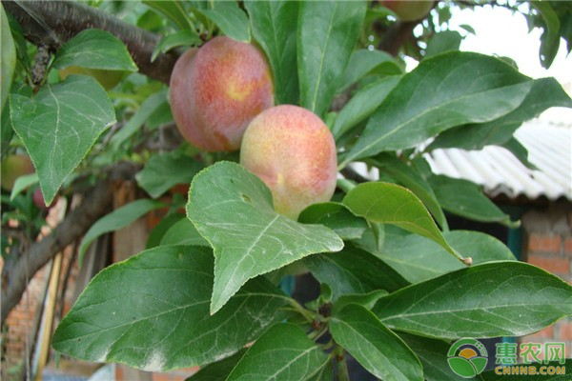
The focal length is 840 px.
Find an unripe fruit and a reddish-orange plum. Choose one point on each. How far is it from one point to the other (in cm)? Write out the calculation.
Unripe fruit: at (219, 92), depth ≈ 42.1 cm
Reddish-orange plum: at (291, 157), depth ≈ 38.9 cm
Gap across the image ≈ 4.9 cm
Depth gap = 42.1 - 38.9 = 3.2 cm
Distance = √(gap across the image² + depth gap²) = √(4.9² + 3.2²) = 5.9 cm
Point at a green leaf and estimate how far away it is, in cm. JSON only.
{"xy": [164, 312], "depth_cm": 34.6}
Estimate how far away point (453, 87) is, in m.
0.429
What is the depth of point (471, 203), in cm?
53.4
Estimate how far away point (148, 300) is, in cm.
34.4
